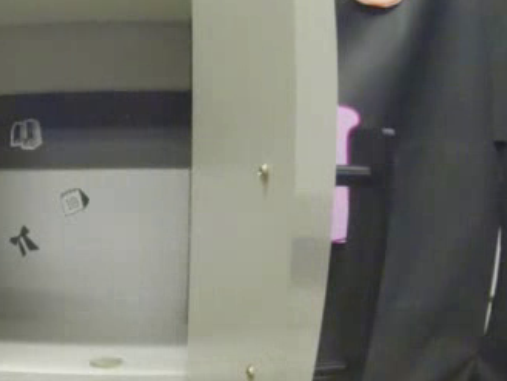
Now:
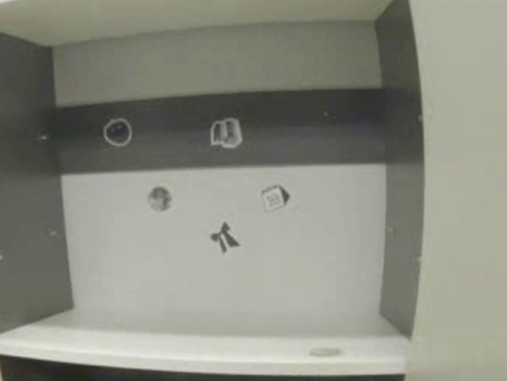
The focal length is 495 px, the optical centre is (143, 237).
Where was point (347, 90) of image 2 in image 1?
[154, 92]
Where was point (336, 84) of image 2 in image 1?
[144, 85]
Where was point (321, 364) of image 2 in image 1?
[100, 376]
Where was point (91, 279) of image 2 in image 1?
out of view
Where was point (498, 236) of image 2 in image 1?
[232, 253]
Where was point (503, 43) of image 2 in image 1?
[241, 38]
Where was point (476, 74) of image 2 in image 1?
[226, 75]
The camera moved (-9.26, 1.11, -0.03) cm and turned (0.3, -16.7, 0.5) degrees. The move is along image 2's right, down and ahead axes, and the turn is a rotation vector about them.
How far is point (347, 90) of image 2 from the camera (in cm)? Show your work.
Match in image 1: (154, 92)
Lens distortion: too large to triangulate
Depth ≈ 66.4 cm
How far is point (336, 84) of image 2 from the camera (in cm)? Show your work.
Match in image 1: (144, 85)
Lens distortion: too large to triangulate
Depth ≈ 66.5 cm
